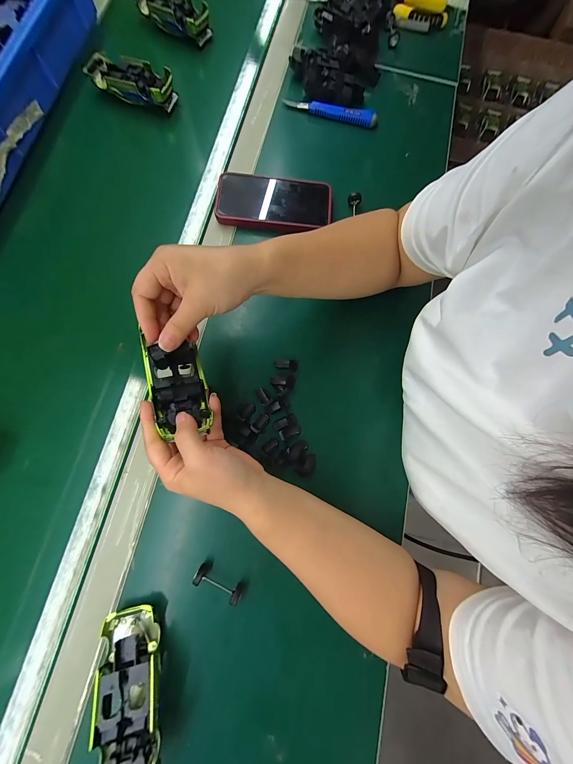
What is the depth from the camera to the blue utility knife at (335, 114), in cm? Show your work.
Edge pixels: (284, 105), (377, 120)
Real span across the view ≈ 15.6 cm
Span in the image = sqrt((377 - 284)^2 + (120 - 105)^2) = 94 px
Focal length ≈ 280 px
Distance = focal length * real span / span in the image = 280 * 15.6 / 94 = 46.5 cm
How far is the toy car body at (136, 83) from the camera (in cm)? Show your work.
Edge pixels: (83, 69), (177, 93)
Real span across the view ≈ 15.3 cm
Span in the image = sqrt((177 - 83)^2 + (93 - 69)^2) = 97 px
Distance = focal length * real span / span in the image = 280 * 15.3 / 97 = 44.2 cm
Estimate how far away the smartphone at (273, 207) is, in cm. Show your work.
Edge pixels: (215, 199), (331, 211)
Real span across the view ≈ 17.2 cm
Span in the image = sqrt((331 - 215)^2 + (211 - 199)^2) = 117 px
Distance = focal length * real span / span in the image = 280 * 17.2 / 117 = 41.2 cm
